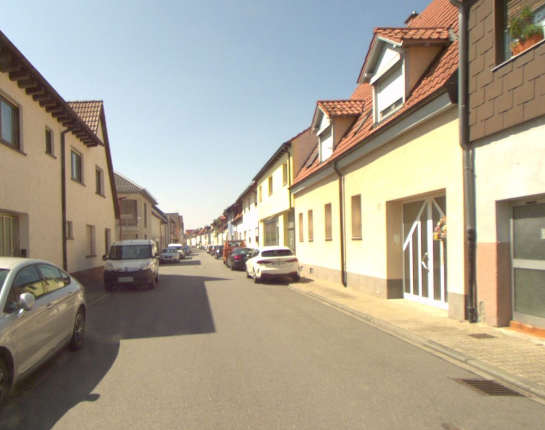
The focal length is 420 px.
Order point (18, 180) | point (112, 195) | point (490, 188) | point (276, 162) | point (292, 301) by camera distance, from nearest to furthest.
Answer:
point (490, 188) → point (18, 180) → point (292, 301) → point (112, 195) → point (276, 162)

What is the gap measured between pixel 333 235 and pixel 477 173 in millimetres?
7549

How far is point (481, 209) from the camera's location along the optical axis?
7853 mm

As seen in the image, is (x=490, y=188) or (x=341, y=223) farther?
(x=341, y=223)

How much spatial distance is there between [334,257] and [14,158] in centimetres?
1057

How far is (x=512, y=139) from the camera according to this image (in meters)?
7.19

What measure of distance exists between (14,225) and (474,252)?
10346 millimetres

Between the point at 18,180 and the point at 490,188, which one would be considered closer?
the point at 490,188

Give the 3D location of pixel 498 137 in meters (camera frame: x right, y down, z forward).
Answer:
(3.36, -1.15, 7.39)

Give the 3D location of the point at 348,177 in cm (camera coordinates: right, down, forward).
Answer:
(216, -112, 1387)

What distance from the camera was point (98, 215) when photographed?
1817cm

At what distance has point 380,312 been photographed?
10.1 metres

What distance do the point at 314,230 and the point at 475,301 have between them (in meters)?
10.0

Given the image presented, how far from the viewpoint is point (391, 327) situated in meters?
8.53

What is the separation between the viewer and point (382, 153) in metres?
11.4

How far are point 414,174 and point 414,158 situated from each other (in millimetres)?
346

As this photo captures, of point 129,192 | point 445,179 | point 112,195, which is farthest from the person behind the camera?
point 129,192

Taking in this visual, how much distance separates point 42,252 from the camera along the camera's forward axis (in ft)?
36.6

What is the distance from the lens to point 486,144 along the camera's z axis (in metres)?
7.57

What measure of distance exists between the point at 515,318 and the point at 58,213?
1216 cm

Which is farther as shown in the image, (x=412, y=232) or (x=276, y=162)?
(x=276, y=162)

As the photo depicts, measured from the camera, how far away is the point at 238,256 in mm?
24460

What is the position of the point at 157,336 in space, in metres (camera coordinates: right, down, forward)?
(-2.14, 2.23, 7.27)
